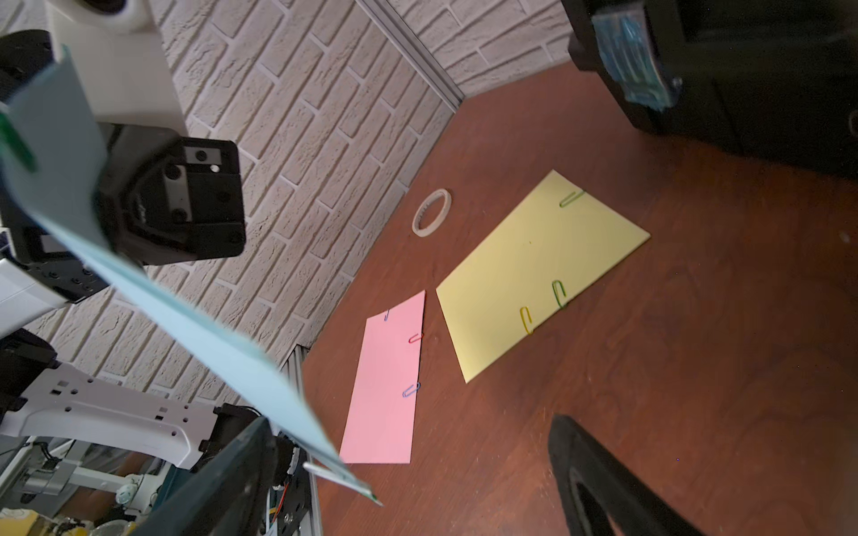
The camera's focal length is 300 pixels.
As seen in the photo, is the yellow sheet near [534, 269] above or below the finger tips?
Above
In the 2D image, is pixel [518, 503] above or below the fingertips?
Below
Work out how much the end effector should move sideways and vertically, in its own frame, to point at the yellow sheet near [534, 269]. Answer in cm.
Right: 12.3 cm, then down: 5.7 cm
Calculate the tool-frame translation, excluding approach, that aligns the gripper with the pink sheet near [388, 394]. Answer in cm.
Left: 3.7 cm, then down: 23.8 cm
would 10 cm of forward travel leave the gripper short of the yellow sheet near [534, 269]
Yep
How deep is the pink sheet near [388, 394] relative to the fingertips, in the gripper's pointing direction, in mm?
224 mm
